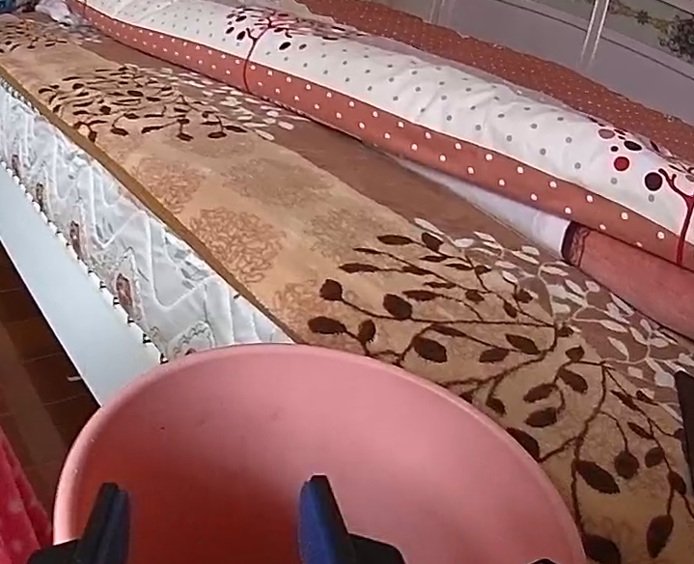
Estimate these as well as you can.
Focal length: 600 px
Question: What's the depth to pixel [257, 107], in m? Format: JSON
Answer: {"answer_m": 0.781}

Question: Estimate how far from the lens pixel [314, 3] is. (Unit: m) Format: JSON
Answer: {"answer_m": 1.803}

Question: Between pixel [133, 324] and pixel [635, 57], what's closest to the camera? Format: JSON
Answer: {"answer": "pixel [133, 324]"}

Question: What distance is pixel [561, 189] from the camera at, in m? Format: JSON
Answer: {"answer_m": 0.537}

Question: Using depth, how far is pixel [298, 13] from pixel [561, 189], in m? Format: JSON
Answer: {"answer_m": 1.269}

